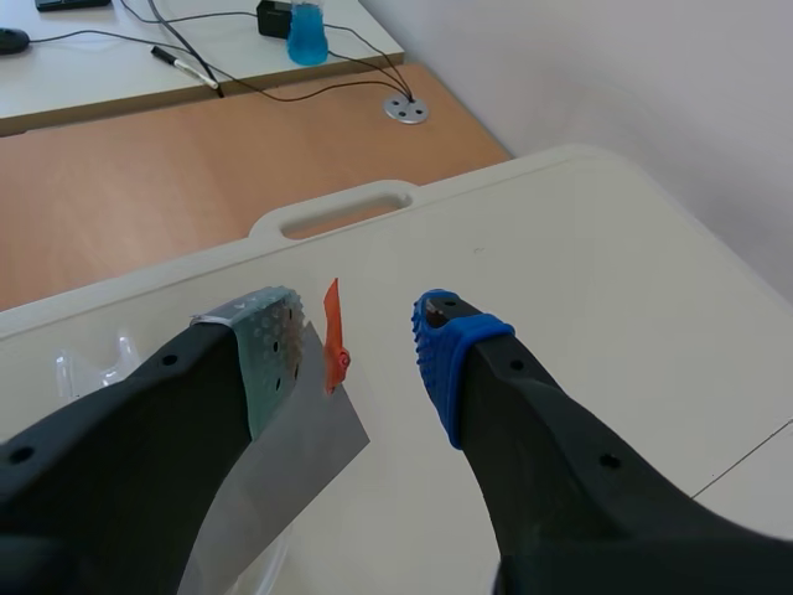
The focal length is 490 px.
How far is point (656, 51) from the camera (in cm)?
51.8
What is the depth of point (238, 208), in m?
0.619
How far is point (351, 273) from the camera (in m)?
0.320
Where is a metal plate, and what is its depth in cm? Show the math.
Position in the image: (409, 112)
Edge pixels: (383, 105), (428, 113)
Span in the image = √((428 - 383)² + (113 - 105)²) = 46 px
Actual span ≈ 7.4 cm
Depth = focal length · actual span / span in the image = 490 · 7.4 / 46 = 78.8 cm
